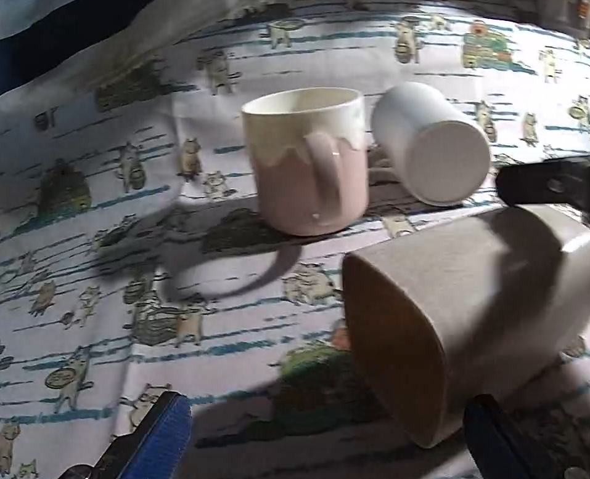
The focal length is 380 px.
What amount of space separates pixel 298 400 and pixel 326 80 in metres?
0.308

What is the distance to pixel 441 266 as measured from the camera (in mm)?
111

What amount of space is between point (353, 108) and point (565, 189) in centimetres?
14.2

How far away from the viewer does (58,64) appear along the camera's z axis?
26.0 centimetres

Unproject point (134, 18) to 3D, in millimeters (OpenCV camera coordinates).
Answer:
(-131, -184, 250)

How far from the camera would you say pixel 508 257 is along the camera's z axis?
113 mm

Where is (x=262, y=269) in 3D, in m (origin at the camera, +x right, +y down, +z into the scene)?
(-0.020, 0.019, 0.241)

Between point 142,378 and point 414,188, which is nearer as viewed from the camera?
point 142,378

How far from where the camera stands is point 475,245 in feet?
0.388

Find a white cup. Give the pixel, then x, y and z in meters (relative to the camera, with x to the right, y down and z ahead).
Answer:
(434, 152), at (0.097, -0.064, 0.253)

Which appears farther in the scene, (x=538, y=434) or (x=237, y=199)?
(x=237, y=199)

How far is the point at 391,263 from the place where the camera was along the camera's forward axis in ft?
0.377

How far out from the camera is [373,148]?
34.6 cm

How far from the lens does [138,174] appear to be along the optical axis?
365mm

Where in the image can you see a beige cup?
(474, 306)

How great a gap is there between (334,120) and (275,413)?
16.5cm

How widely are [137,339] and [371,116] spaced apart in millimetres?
272

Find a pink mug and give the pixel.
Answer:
[304, 161]

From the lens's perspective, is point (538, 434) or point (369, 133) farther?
point (369, 133)

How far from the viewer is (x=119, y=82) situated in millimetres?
335
